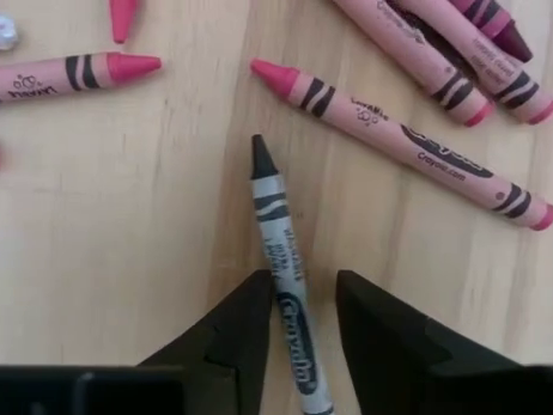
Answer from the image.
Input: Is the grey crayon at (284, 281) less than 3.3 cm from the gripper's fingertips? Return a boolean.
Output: True
